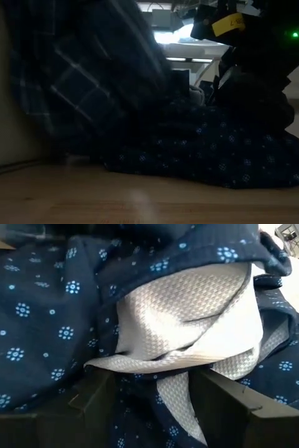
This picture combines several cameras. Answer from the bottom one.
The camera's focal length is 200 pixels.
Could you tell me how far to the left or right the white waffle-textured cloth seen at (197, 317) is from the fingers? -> Right: 17 mm.
